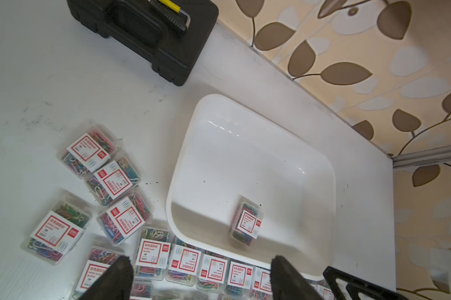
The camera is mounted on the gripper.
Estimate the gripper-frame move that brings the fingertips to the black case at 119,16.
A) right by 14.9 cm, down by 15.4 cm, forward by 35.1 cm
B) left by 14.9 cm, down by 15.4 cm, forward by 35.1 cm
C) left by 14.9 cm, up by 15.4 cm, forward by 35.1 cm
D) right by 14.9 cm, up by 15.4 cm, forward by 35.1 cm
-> C
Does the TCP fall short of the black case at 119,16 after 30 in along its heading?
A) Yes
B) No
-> B
